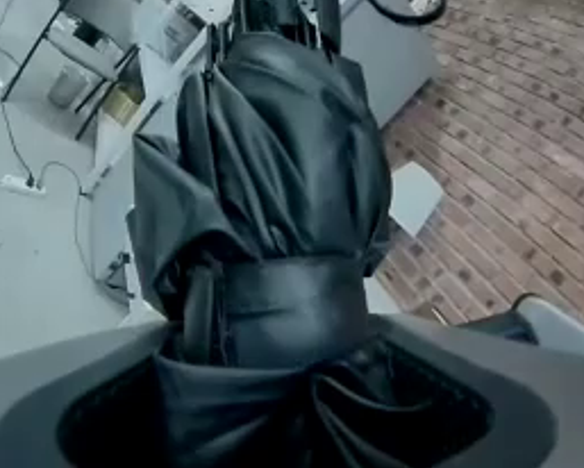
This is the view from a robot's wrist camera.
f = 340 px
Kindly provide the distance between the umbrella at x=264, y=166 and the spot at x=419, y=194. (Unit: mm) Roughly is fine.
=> 989 millimetres
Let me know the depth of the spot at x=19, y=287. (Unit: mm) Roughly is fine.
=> 944 millimetres
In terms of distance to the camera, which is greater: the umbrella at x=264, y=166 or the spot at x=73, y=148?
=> The spot at x=73, y=148
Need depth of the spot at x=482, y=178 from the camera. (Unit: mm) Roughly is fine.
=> 1062 millimetres
